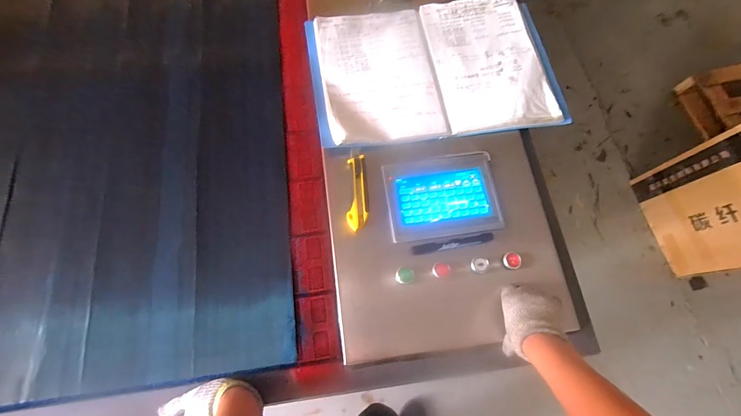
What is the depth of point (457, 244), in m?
0.531
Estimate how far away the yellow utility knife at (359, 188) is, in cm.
56.9
